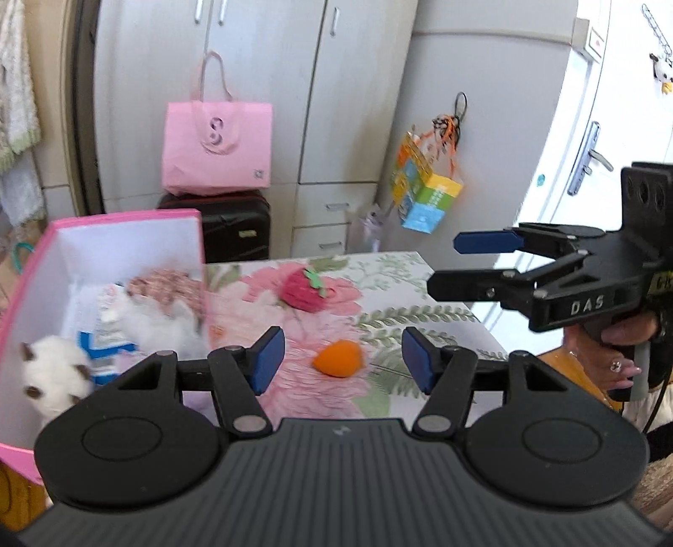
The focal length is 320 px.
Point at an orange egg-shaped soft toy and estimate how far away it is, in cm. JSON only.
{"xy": [340, 359], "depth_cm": 31.5}
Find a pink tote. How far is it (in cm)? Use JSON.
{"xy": [215, 145], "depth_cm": 77.5}
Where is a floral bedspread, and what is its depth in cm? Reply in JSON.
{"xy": [377, 295], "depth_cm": 44.9}
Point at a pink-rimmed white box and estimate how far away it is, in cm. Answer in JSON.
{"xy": [101, 249], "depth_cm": 30.4}
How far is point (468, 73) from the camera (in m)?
0.741
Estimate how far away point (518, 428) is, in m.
0.053
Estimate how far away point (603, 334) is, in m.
0.146
